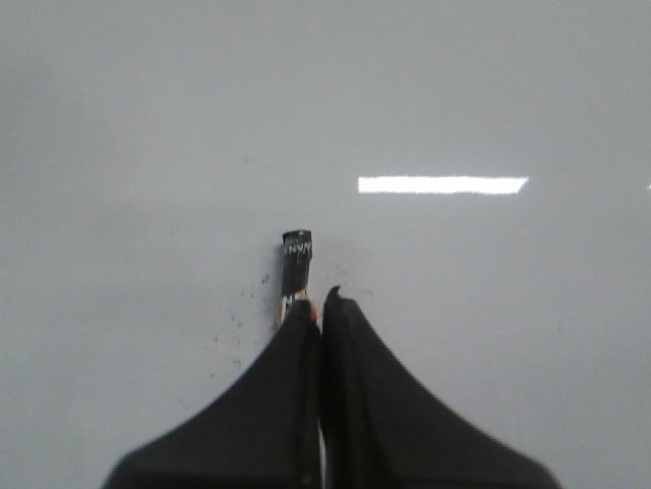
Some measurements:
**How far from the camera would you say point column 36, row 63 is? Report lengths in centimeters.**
36.6cm

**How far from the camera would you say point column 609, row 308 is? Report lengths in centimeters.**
37.3cm

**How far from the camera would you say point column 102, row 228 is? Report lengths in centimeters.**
37.0cm

